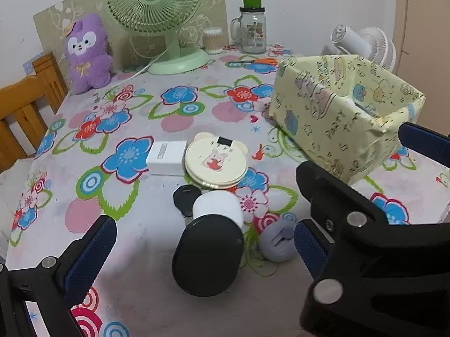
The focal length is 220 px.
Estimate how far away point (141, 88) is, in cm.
46.3
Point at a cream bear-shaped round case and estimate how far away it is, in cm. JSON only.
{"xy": [215, 163], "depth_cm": 24.2}
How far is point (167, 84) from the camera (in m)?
0.46
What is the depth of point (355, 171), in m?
0.18
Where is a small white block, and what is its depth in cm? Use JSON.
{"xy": [165, 158], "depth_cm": 24.9}
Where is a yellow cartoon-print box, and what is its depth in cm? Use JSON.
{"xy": [344, 109], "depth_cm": 16.8}
